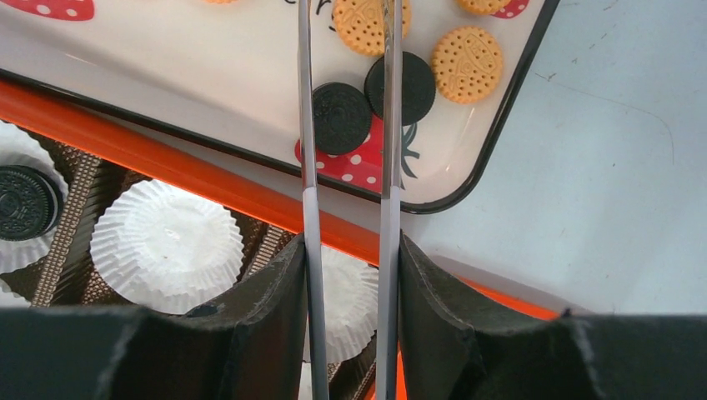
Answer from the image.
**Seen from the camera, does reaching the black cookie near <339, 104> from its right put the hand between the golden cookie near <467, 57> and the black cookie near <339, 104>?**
Yes.

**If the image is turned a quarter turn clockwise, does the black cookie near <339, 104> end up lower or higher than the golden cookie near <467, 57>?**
Higher.

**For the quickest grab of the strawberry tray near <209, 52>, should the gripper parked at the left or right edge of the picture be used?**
Left.

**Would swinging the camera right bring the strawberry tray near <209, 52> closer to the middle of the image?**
No.

